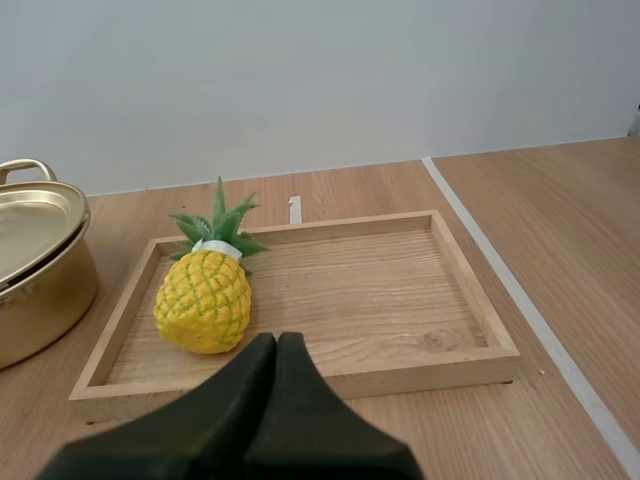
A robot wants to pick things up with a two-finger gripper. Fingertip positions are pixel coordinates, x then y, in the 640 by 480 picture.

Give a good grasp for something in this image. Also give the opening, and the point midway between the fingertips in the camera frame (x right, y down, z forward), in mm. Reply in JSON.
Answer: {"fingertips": [[140, 333], [266, 285]], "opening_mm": 85, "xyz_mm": [-76, 43, 255]}

